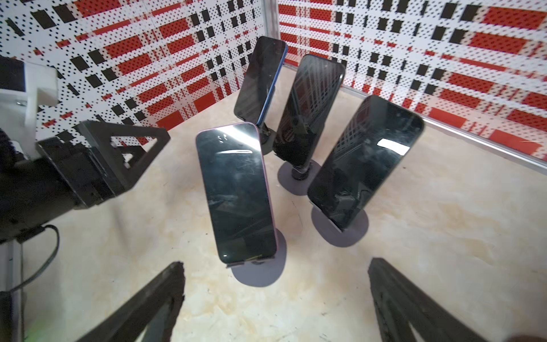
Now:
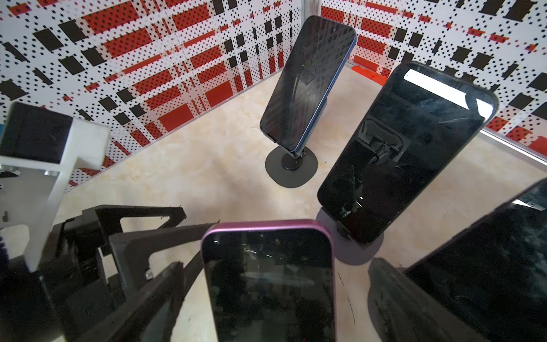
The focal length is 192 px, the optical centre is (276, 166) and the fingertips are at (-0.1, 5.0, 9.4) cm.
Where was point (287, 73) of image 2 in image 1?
[250, 74]
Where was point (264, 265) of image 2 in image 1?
[228, 146]
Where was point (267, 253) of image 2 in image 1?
[226, 140]
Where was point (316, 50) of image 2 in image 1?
[265, 57]
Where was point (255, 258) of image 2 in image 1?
[222, 142]
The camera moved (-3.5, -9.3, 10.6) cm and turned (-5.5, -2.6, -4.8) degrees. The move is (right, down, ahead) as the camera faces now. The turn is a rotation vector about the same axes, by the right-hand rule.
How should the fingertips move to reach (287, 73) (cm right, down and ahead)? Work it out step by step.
Same point in image 1: (250, 74)
Lens distortion: small, but non-square pixels can throw off triangulation
Estimated depth ≈ 25.0 cm
Right of the camera ≈ 1.4 cm
Down from the camera ≈ -11.4 cm
From the fingertips = (right, down, depth) - fingertips = (1.4, -11.4, 25.0) - (-0.1, 5.0, 9.4) = (1.5, -16.4, 15.6) cm
Between the fingers? no
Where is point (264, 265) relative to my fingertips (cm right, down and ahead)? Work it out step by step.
Same point in image 1: (228, 146)
Lens distortion: small
With the camera's turn undone = (228, 146) rotated by (5.5, 2.6, 4.8) degrees = (239, 124)
Parallax in y = 124 - 265 = -141 px
Pixels from centre = 124 - 166 = -42 px
Depth = (focal length * move down - pixels from centre * move ahead) / parallax = (192 * (-9.3) - (-42) * 10.6) / (-141) = (-1785.6 - (-445.2)) / (-141) = -1340.4 / (-141) = 9.5 cm
Right of the camera ≈ -0.6 cm
Down from the camera ≈ 4.6 cm
From the fingertips = (right, down, depth) - fingertips = (-0.6, 4.6, 9.5) - (-0.1, 5.0, 9.4) = (-0.5, -0.4, 0.1) cm
Between the fingers? yes
